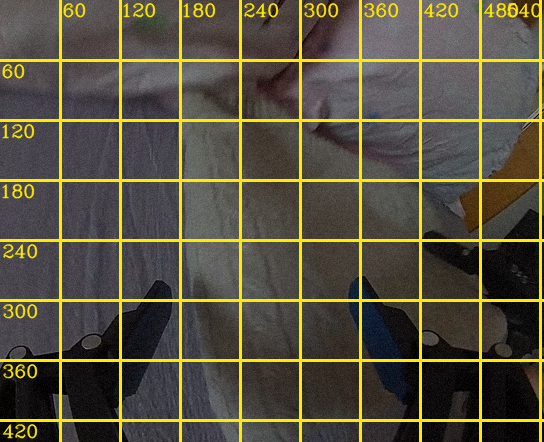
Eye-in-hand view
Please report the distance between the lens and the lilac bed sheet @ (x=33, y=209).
10.0 cm
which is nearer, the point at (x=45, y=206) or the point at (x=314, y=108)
The point at (x=45, y=206)
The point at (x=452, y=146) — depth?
29.9 cm
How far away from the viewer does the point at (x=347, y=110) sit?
25.7 cm
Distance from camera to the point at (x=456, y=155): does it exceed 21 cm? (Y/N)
Y
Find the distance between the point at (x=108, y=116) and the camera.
14.8 cm
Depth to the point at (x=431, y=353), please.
6.5 cm
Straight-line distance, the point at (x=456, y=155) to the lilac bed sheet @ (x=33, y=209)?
43.2 cm
